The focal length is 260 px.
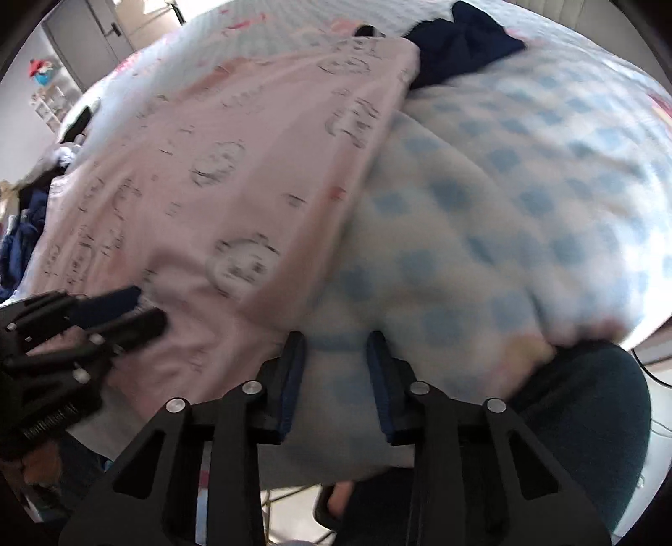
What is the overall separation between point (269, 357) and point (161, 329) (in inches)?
2.50

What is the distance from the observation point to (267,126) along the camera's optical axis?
14.4 centimetres

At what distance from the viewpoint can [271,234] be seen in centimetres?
10.9

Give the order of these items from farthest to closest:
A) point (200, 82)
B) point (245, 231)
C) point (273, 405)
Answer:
point (200, 82) → point (245, 231) → point (273, 405)

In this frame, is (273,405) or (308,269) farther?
(308,269)

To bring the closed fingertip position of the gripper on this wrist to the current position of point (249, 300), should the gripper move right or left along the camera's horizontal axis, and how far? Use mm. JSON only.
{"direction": "left", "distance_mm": 36}

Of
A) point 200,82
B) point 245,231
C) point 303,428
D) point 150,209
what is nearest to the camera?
point 303,428

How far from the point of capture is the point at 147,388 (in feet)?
0.338

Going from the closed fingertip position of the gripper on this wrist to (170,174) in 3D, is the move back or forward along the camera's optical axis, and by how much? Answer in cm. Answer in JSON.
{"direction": "forward", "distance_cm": 2.6}

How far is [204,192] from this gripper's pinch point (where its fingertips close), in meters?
0.113

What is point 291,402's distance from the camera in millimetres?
76

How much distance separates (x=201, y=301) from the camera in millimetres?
110

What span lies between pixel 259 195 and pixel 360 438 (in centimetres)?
11.8

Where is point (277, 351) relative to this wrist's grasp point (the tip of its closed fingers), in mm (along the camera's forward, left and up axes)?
(-24, 25, 3)

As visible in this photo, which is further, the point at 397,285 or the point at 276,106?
the point at 276,106

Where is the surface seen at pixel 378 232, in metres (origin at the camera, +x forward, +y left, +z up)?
(0.103, -0.019, 0.017)

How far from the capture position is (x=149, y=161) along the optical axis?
0.175m

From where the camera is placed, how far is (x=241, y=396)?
6.9 centimetres

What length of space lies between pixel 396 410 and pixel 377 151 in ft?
0.370

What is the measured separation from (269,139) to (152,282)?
0.107 m

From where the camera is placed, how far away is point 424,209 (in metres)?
0.100

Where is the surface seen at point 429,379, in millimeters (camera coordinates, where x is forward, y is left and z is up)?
(88, -37, -40)

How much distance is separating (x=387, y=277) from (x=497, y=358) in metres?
0.057

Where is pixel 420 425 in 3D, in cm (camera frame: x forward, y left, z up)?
(6.1, -2.5, -4.3)

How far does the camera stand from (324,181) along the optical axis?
4.39 inches

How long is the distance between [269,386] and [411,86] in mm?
218

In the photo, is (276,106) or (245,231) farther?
(276,106)
